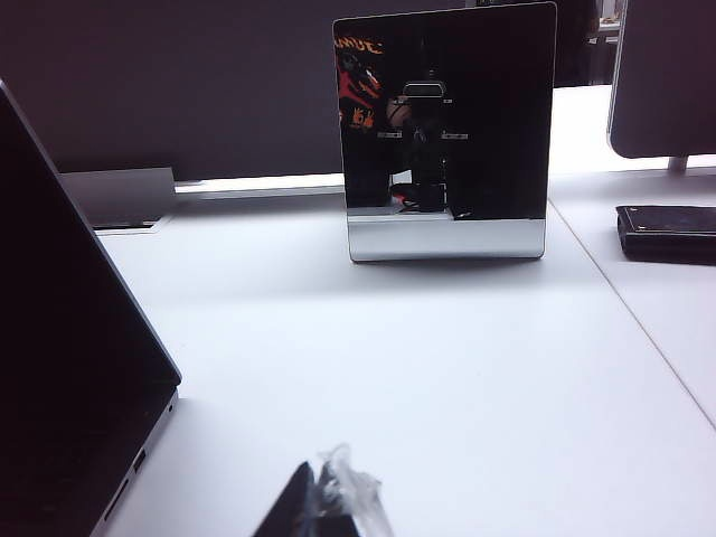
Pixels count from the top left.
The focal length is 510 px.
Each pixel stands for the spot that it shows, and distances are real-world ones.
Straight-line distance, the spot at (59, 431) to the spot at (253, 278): 24 cm.
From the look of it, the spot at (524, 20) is 45 cm from the camera.
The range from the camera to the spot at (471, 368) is 38 cm.
